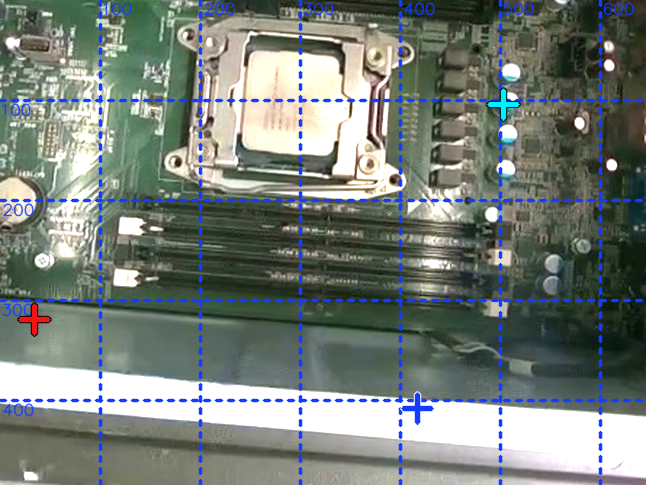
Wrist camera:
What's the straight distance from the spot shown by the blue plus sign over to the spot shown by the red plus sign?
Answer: 0.155 meters
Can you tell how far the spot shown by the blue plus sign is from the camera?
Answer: 0.099 meters
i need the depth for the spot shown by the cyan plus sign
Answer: 0.247 meters
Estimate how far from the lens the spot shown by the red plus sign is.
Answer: 0.200 meters
